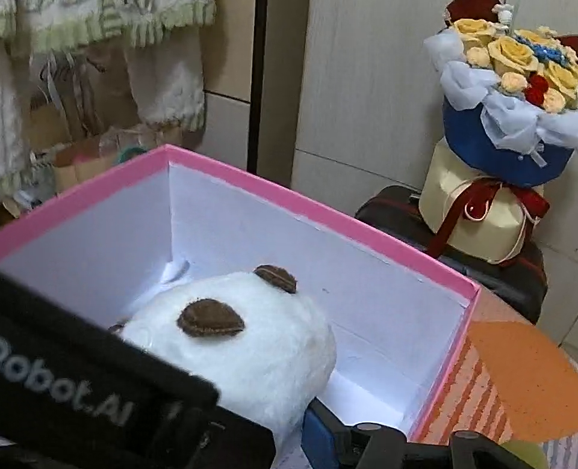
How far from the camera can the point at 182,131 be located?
113.3cm

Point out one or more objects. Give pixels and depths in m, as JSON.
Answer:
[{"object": "pink box", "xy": [385, 242], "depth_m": 0.220}, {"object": "hanging knit garment", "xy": [80, 3], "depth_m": 0.696}, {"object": "colourful mat", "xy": [531, 382], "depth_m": 0.312}, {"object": "dark suitcase", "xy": [509, 285], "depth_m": 0.644}, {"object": "flower bouquet", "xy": [519, 87], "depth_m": 0.467}, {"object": "plush toy", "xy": [248, 352], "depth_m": 0.116}]

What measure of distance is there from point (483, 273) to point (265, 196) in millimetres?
515

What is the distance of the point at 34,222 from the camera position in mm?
205

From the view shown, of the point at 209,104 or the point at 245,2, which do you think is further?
the point at 209,104

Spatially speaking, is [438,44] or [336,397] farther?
[438,44]

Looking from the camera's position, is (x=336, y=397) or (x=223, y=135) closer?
(x=336, y=397)

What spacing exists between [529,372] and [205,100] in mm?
1023

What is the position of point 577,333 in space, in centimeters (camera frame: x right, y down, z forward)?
(64.6, 18.2, 82.4)

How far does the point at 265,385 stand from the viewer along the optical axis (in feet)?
0.378

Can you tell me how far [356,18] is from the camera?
764 mm

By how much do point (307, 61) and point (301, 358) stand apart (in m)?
0.821

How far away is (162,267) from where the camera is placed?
0.319m

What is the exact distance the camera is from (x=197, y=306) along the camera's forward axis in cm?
12.0

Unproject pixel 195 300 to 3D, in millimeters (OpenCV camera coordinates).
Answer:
(-27, 19, 126)

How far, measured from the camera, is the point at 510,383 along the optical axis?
0.305m

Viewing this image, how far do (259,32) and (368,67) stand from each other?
0.838 ft

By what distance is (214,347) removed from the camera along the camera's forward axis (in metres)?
0.115
